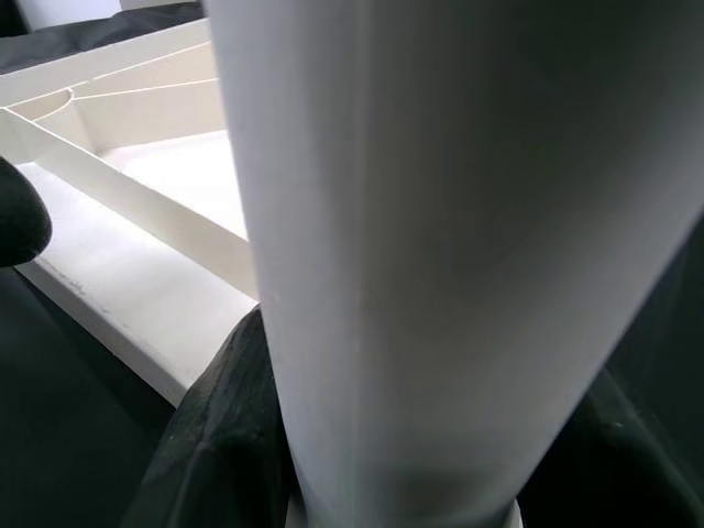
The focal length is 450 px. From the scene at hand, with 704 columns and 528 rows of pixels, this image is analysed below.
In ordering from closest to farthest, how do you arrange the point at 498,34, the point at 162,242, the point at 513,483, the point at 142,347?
the point at 498,34 < the point at 513,483 < the point at 142,347 < the point at 162,242

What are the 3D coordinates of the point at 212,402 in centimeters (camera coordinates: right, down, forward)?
(-1.9, 1.9, 6.1)

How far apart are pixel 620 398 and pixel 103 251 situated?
0.601 feet

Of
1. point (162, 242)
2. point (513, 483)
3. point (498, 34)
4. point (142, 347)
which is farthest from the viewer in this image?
point (162, 242)

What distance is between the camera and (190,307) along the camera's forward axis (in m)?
0.152

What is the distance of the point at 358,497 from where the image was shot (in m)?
0.059

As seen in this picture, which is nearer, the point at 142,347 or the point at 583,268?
the point at 583,268

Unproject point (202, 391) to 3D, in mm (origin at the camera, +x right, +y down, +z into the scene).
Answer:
(-21, 19, 63)

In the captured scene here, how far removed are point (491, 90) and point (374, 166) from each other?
1.2 centimetres

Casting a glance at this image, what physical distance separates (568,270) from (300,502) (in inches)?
1.95

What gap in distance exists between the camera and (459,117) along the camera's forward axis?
40mm

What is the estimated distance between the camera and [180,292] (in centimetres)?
15.8

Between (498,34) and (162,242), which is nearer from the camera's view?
(498,34)

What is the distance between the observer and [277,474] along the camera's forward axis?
60mm

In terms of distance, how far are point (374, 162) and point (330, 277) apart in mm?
15

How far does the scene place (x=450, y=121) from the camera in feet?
0.133

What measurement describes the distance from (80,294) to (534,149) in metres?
0.161

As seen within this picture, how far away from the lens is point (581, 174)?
0.043 meters

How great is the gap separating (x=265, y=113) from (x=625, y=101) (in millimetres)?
34

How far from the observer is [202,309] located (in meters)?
0.151

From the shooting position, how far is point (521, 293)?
0.051 meters

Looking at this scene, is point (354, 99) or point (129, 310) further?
point (129, 310)

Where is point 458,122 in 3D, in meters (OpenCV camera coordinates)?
(0.010, -0.012, 0.041)
